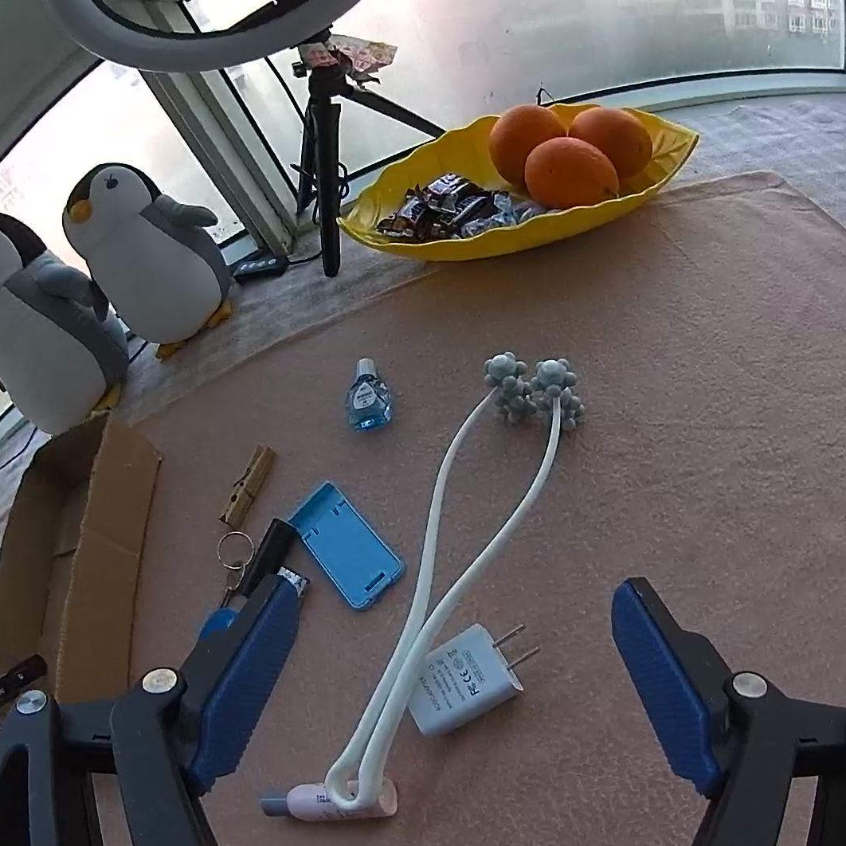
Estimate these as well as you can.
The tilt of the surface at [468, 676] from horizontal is 1°.
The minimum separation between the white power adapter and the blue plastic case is 55 millimeters.
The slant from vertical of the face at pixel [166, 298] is 5°.
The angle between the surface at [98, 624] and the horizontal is 86°.
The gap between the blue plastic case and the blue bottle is 38 millimeters.
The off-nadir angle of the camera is 40°.
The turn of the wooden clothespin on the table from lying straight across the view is 63°.
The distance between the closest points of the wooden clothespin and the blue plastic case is 41 millimeters.
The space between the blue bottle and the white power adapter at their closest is 146 millimeters.
